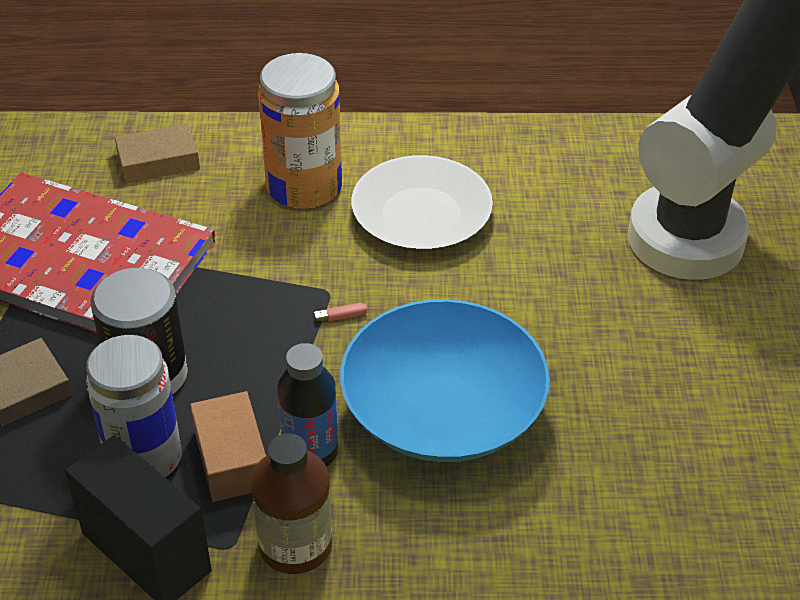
Query: Looking at this photo, is the surface at (313, 438) or the book seen at (84, 246) farther from where the picture was taken?
A) the surface at (313, 438)
B) the book seen at (84, 246)
Result: B)
Query: what depth is the plate seen at (422, 201) at
A) 56.0cm
B) 89.3cm
C) 35.1cm
D) 142.4cm
Result: D)
Query: From the camera, how far is the surface at (496, 560)?
A) 375.3cm
B) 60.6cm
C) 111.3cm
D) 204.4cm
Result: C)
Query: How far away does the bottle seen at (292, 506) sit from the point where this was shot?
A) 50.0cm
B) 103.9cm
Result: B)
Query: Which one is deeper in the image, the surface at (251, 100) or the plug seen at (341, 312)?
A) the surface at (251, 100)
B) the plug seen at (341, 312)
Result: A)
Query: Do you think the surface at (638, 578) or the surface at (279, 113) is closer to the camera?
A) the surface at (279, 113)
B) the surface at (638, 578)
Result: B)
